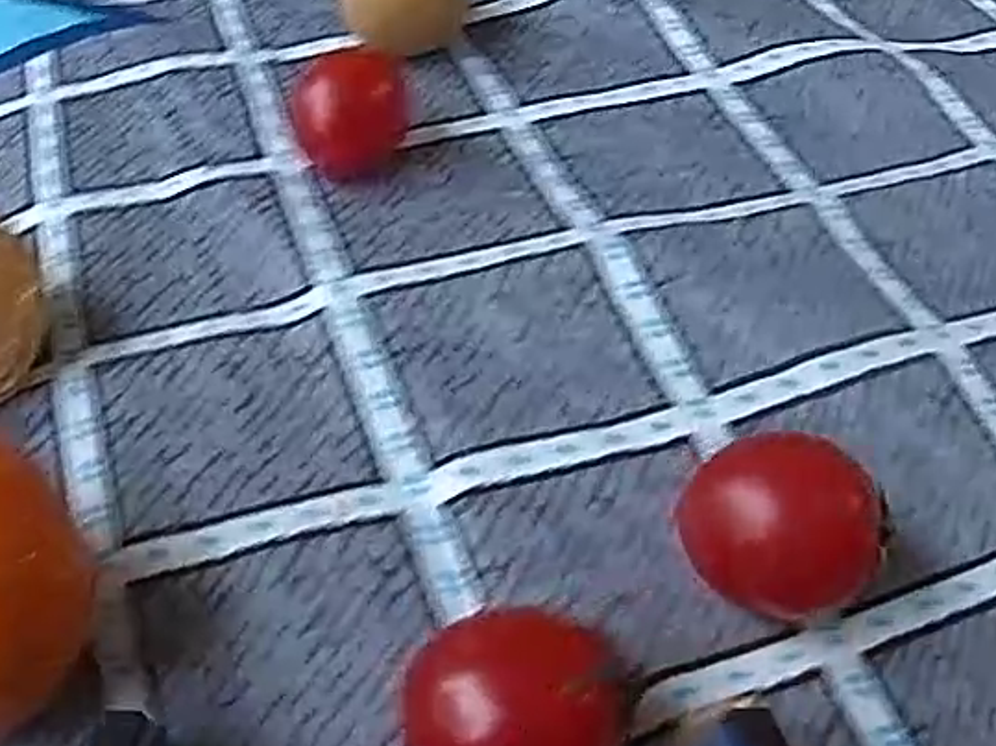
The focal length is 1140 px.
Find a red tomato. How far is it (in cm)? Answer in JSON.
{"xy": [516, 693], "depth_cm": 11.3}
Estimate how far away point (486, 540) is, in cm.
14.5
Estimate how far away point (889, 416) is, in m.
0.156
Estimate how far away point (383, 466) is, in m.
0.154
